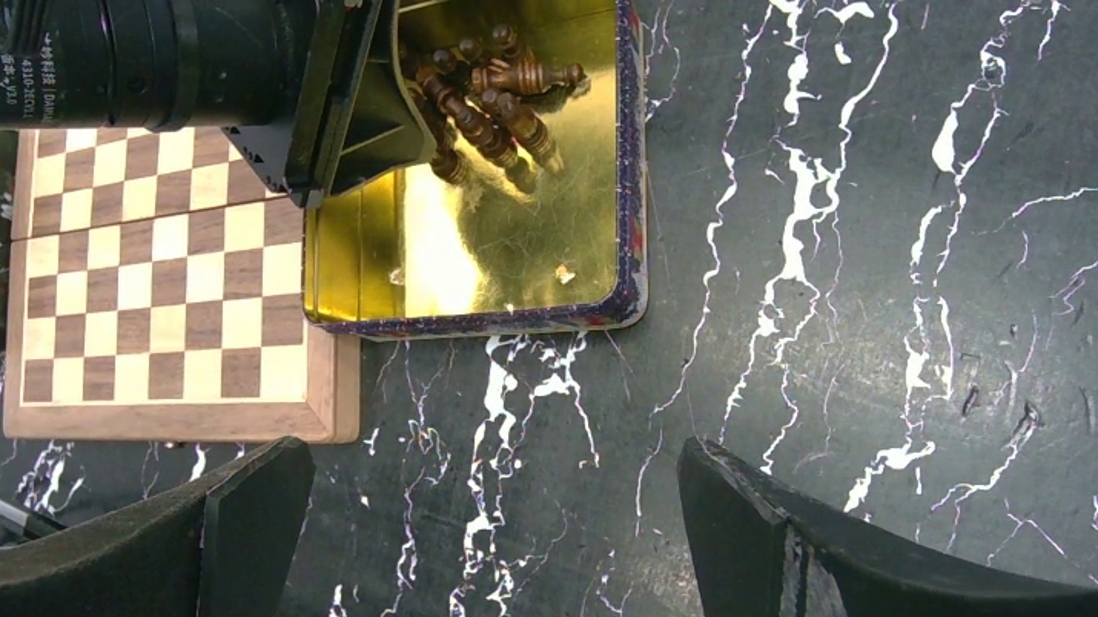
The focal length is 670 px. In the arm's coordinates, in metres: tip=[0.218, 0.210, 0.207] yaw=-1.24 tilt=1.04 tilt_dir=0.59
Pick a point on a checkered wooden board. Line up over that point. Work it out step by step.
Checkered wooden board: pixel (168, 349)
Where the gripper would land: (661, 452)
Offset right in the picture ~ -0.302 m
Offset up in the picture ~ 0.066 m
Picture right, in the arm's axes = (cos(yaw), sin(yaw)) = (cos(-1.24), sin(-1.24)) = (0.325, -0.946)
Picture up, in the arm's axes = (-sin(yaw), cos(yaw)) = (0.946, 0.325)
Move = offset right * picture right + offset up * picture up = -0.302 * (0.325, -0.946) + 0.066 * (0.946, 0.325) = (-0.036, 0.307) m
New position = tip + move = (0.218, 0.210) + (-0.036, 0.307) = (0.182, 0.517) m
Length of the move = sqrt((-0.036)**2 + 0.307**2) = 0.309 m
Lined up already (within 0.02 m)? 0.309 >= 0.02, so no
